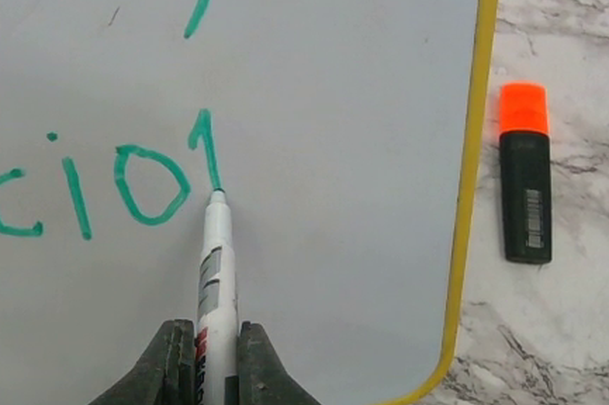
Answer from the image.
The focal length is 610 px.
the orange cap real width ... 2.5 centimeters
greater camera distance (the whiteboard, the white marker) ... the whiteboard
the orange cap camera depth ... 34.2 centimeters
